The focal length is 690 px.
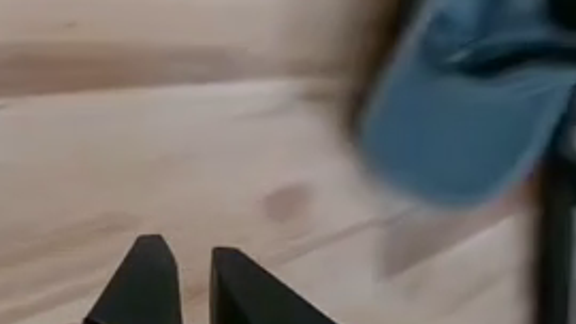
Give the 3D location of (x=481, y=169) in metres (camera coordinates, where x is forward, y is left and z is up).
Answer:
(0.465, -0.119, -0.005)

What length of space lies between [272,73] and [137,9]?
0.10 m

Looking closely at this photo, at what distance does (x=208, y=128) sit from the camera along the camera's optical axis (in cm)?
32.5

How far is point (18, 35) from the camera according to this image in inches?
9.27

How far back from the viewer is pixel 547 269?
77.1 cm

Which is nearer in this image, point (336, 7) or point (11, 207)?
point (11, 207)

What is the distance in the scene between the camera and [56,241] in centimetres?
26.0

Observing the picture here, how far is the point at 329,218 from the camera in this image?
425 millimetres

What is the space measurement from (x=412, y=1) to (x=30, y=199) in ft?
0.89

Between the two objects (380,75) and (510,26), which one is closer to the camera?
(380,75)

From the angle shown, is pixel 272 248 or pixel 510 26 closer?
pixel 272 248

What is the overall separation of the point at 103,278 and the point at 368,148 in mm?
196

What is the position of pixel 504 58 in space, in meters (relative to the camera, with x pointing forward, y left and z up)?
(0.507, -0.145, 0.071)

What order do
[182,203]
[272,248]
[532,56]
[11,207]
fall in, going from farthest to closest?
[532,56]
[272,248]
[182,203]
[11,207]

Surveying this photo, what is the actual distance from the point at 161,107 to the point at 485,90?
26.0 centimetres

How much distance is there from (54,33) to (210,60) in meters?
0.09

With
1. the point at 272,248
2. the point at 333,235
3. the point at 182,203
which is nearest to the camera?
the point at 182,203

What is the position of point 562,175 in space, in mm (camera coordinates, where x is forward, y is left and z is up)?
(719, -257, -13)

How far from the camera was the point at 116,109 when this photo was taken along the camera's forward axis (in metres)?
0.28

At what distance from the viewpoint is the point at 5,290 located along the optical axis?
0.24 metres

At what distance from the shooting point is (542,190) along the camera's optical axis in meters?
0.74

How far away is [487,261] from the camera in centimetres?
66.3

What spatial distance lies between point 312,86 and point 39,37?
0.18m
